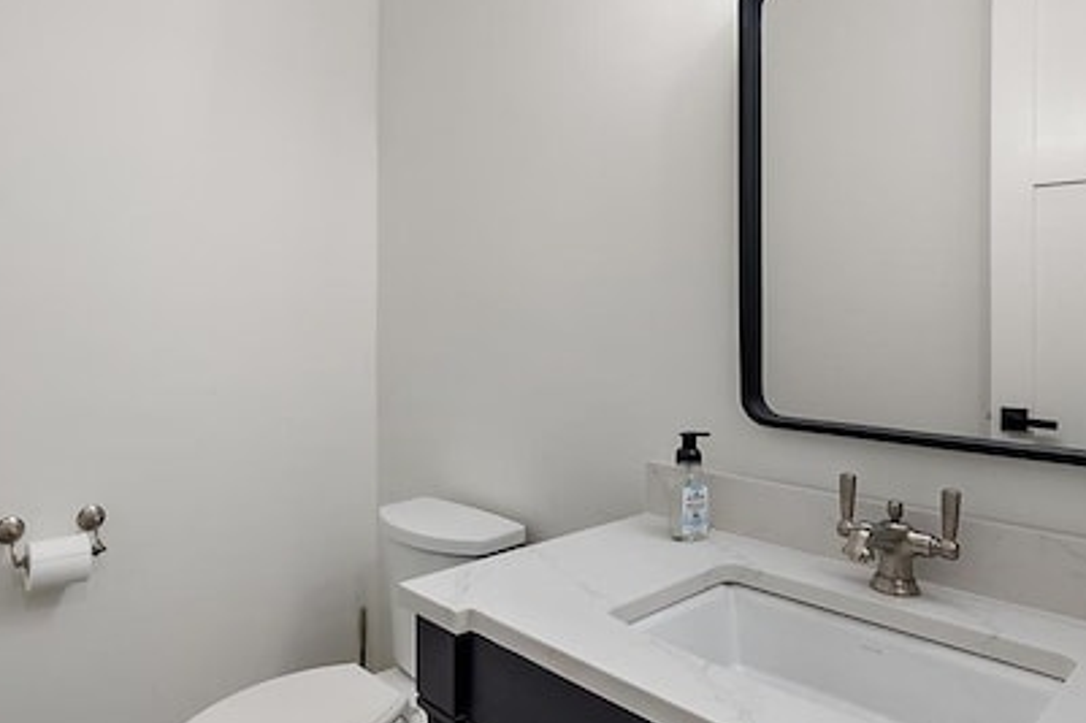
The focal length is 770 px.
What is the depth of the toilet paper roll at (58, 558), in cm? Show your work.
Edge pixels: (21, 557), (96, 557)
Actual span ≈ 15.7 cm
Span in the image = 96 − 21 = 75 px
Distance = focal length × actual span / span in the image = 770 × 15.7 / 75 = 161.2 cm
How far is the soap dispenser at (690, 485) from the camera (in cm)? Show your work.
Edge pixels: (690, 429), (690, 541)
Actual span ≈ 18.2 cm
Span in the image = 541 − 429 = 112 px
Distance = focal length × actual span / span in the image = 770 × 18.2 / 112 = 125.1 cm
